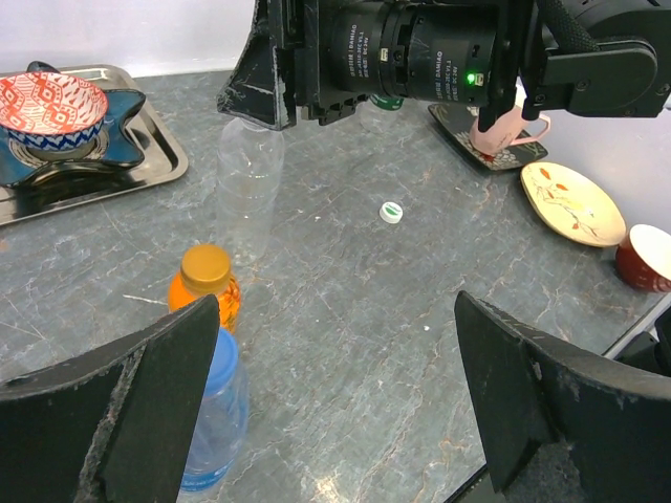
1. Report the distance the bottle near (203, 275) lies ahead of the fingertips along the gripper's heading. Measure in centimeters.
11.5
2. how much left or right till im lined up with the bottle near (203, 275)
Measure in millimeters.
left by 108
